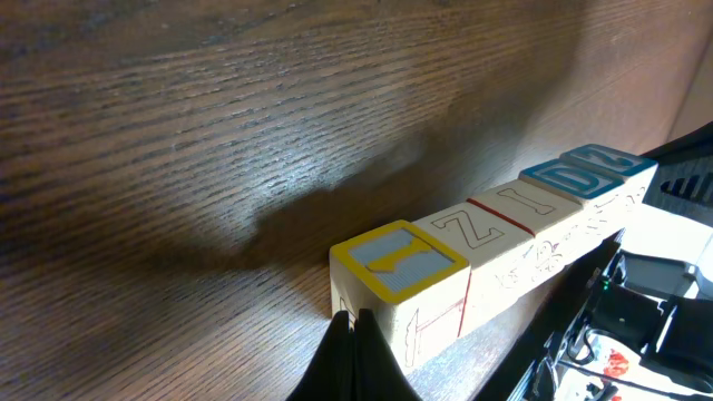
- What's the straight distance from pixel (442, 33) over to pixel (468, 95)? Answer in inches.
= 1.1
- how far away is pixel (189, 57) from the camera in this shot
Answer in inches.
= 2.4
- What's the depth to pixel (103, 47)? Answer in inches.
= 2.1
- Less than 4 inches between the lens and pixel (564, 68)? (yes/no)
= no
- How far from the camera would you say pixel (468, 95) is? Answer in inches.
= 5.1
- Relative to the camera, is pixel (442, 33) farther off than pixel (586, 295)? (yes/no)
= no
- What's the distance between pixel (103, 47) and pixel (564, 68)? Answer in inches.
= 7.8
- Estimate, in the real 3D scene, the distance from pixel (544, 133) to pixel (189, 57). Answer in inches.
= 7.3
